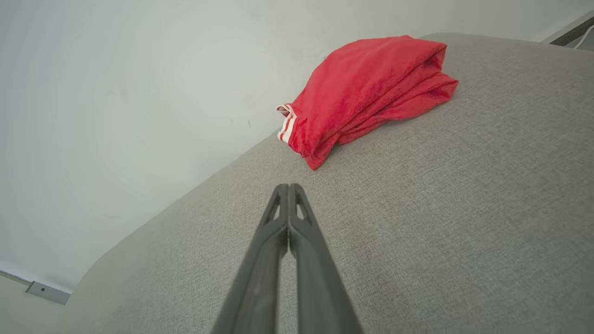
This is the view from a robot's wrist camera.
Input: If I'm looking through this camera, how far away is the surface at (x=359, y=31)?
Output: 53.0 cm
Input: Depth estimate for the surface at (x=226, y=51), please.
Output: 51.2 cm
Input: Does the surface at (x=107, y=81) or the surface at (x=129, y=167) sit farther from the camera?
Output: The surface at (x=129, y=167)
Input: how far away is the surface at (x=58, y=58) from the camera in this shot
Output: 46.1 cm
